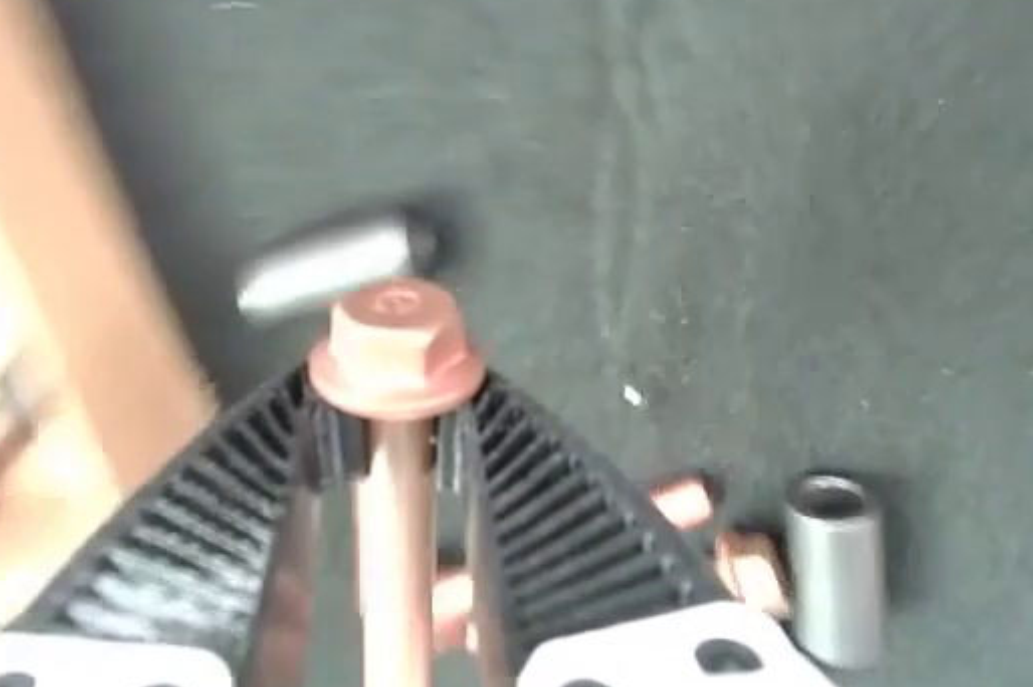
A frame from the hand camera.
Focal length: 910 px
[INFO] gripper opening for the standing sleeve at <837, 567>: 1.9 centimeters
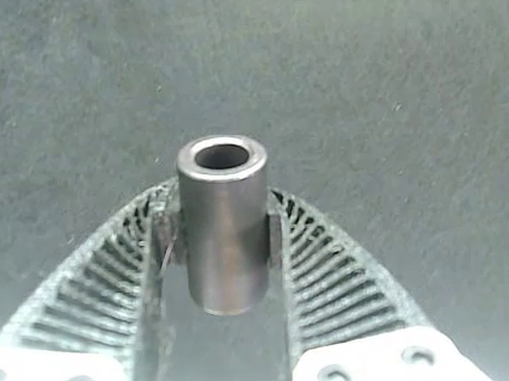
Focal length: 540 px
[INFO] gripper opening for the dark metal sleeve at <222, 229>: 2.0 centimeters
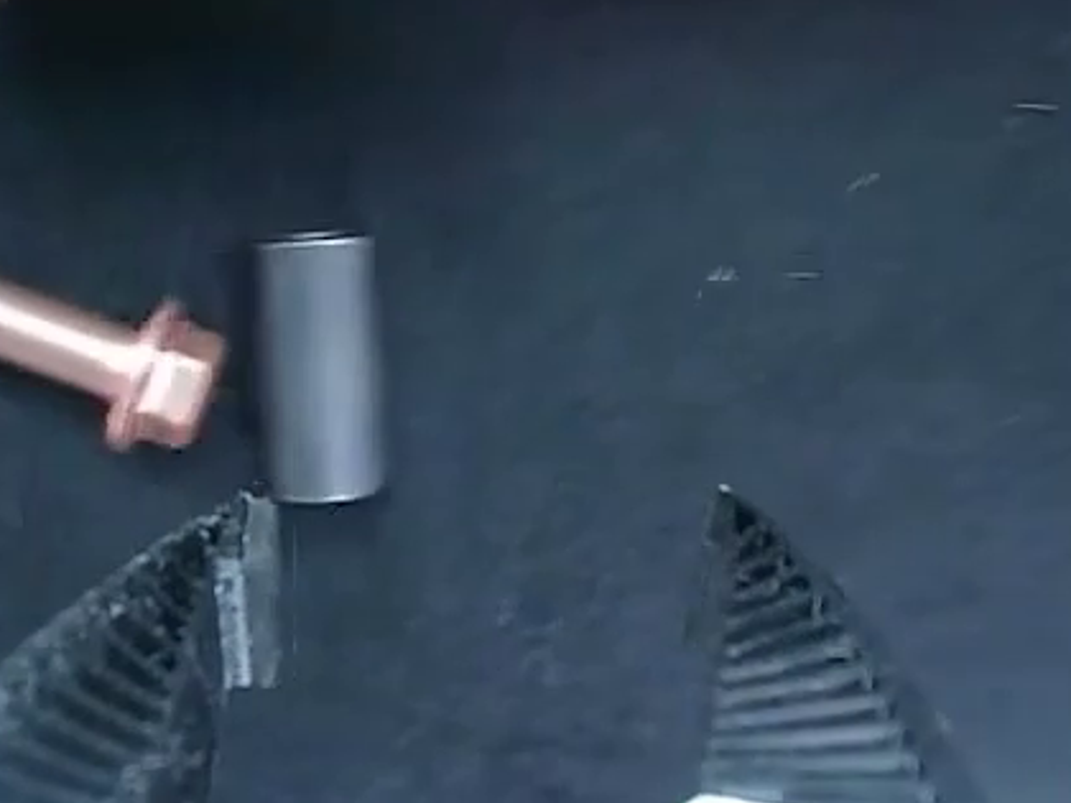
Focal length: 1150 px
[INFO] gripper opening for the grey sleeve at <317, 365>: 1.7 centimeters
